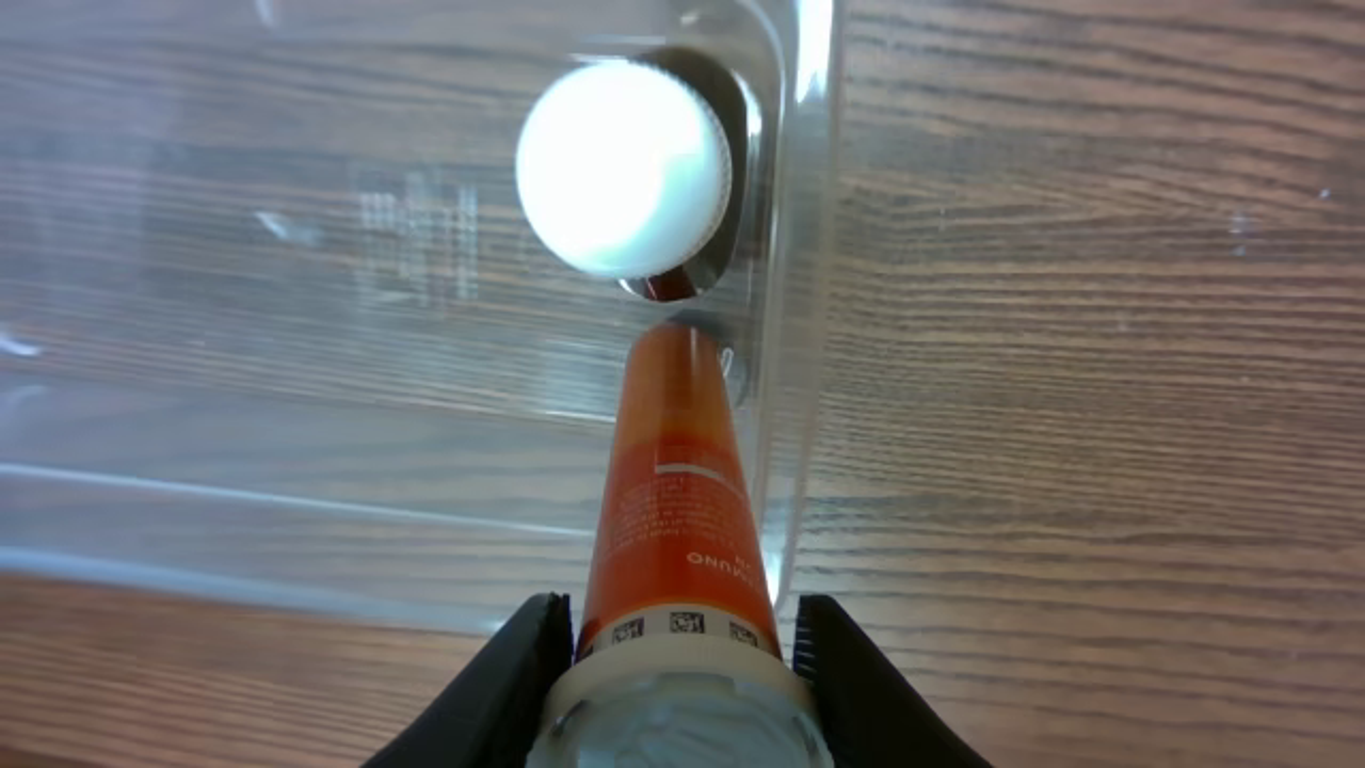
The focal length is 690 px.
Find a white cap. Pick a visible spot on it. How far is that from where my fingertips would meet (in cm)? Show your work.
Where the fingertips would meet: at (674, 635), depth ≈ 9.5 cm
White cap: at (623, 150), depth ≈ 9.6 cm
Ahead = object depth − fingertip depth = 9.6 − 9.5 = 0.1 cm
Right of the fingertips ≈ -0.7 cm
Down from the fingertips ≈ -6.7 cm
Straight-line distance = √(ahead² + right² + down²) = √(0.1² + (-0.7)² + (-6.7)²) = 6.7 cm
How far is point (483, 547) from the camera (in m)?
0.25
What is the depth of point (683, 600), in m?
0.08
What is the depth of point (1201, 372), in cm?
20.1
